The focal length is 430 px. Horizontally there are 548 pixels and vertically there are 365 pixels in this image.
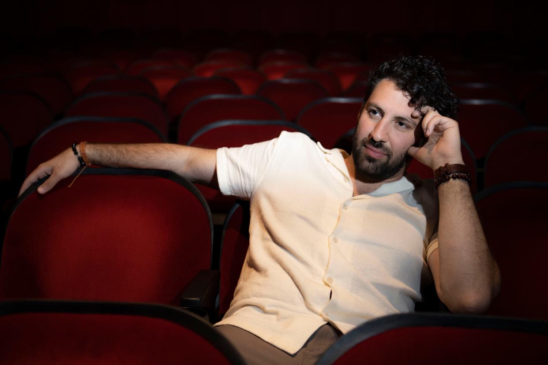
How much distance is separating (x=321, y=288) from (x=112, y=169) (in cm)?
71

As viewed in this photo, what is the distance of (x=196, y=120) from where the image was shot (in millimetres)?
2398

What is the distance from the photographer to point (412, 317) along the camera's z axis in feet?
2.34

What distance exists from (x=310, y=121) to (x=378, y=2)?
22.9 feet

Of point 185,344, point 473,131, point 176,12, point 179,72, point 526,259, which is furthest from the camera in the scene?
point 176,12

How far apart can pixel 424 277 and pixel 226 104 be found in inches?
60.0

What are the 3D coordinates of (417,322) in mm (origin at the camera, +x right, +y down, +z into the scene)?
(240, 234, 711)

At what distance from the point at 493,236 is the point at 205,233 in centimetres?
84

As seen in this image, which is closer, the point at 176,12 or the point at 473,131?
the point at 473,131

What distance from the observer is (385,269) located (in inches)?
45.7

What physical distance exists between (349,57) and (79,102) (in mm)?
3664

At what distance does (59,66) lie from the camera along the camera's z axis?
4.44 meters

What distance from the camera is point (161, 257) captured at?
1.25 meters

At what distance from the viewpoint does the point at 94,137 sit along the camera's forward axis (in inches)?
71.2

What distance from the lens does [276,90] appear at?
2.98 m

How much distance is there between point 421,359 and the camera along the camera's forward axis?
708 millimetres

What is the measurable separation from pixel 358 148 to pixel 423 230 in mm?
312

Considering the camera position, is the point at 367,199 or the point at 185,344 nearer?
the point at 185,344

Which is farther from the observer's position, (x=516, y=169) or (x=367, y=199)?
(x=516, y=169)

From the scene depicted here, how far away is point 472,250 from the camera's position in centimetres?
107

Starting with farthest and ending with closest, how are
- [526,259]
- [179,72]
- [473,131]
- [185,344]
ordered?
1. [179,72]
2. [473,131]
3. [526,259]
4. [185,344]

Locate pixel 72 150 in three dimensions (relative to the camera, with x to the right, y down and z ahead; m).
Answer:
(-0.61, -0.10, 1.29)

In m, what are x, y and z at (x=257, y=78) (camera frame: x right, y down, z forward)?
(-0.14, -0.89, 3.64)
